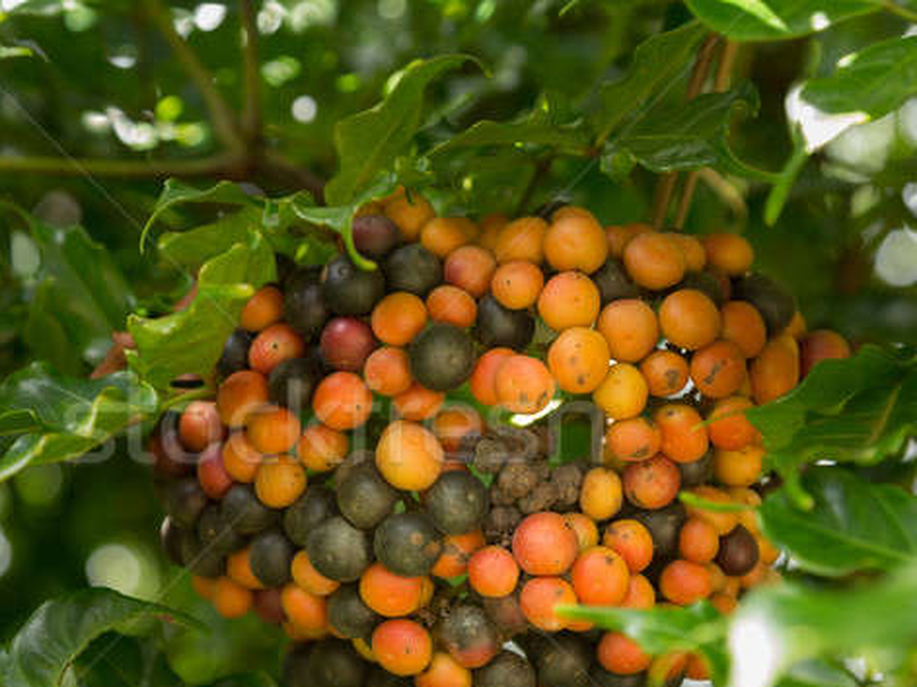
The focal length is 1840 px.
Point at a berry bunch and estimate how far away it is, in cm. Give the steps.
Location: (462, 471)
Edges: (222, 612), (783, 290)
Size in the image = sqrt((783 - 222)**2 + (612 - 290)**2) = 647 px
Actual size ~ 13.4 cm
Distance from the camera = focal length * actual size / size in the image = 1840 * 13.4 / 647 = 38.1 cm
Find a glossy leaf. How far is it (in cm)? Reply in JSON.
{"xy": [16, 419], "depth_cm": 37.6}
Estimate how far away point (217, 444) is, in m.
0.405
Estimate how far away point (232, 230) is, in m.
0.389
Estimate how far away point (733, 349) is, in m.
0.378
